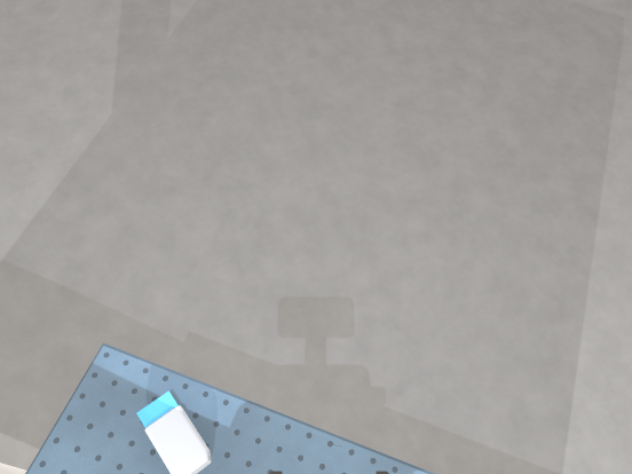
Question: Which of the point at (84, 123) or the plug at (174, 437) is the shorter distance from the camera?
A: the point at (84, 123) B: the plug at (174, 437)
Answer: B

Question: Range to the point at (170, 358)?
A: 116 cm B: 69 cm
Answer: A

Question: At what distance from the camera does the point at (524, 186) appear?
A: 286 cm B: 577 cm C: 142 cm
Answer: C

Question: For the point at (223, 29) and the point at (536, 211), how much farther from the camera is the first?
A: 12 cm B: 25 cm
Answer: B

